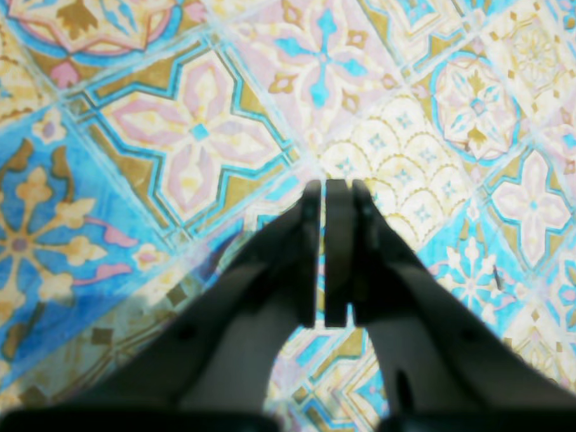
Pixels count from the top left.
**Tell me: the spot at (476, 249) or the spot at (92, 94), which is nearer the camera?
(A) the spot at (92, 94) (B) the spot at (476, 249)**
A

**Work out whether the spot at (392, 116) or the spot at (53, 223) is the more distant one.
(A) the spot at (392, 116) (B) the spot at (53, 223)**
A

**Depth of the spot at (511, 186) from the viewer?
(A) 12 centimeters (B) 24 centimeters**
B

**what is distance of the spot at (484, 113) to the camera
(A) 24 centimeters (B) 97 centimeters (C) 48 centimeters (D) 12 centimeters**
A

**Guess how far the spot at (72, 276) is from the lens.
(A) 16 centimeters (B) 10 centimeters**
A

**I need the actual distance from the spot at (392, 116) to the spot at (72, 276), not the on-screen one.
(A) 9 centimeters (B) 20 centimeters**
B

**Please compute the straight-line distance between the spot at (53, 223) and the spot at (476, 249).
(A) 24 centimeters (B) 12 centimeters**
A

